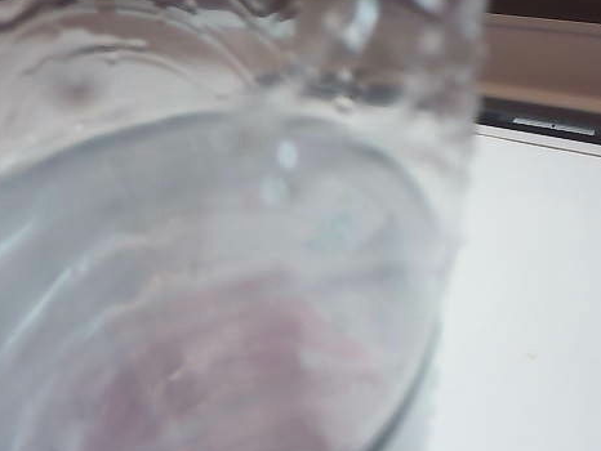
For this image, is the camera closer to the spot at pixel (477, 197) or not, when compared with the spot at pixel (453, 343)?
=> No
Could you work out the distance between the spot at pixel (477, 197) and the spot at pixel (453, 343)?
=> 131 mm
I'm checking: the spot at pixel (547, 114) further than 1100 mm from the camera?
=> No
what depth is the spot at pixel (573, 76) at
=> 484 mm
Which sits in front relative to the camera, the spot at pixel (562, 286) or the spot at pixel (499, 3)?
=> The spot at pixel (562, 286)
Estimate the distance from the camera to the spot at pixel (515, 165).
=> 398 mm
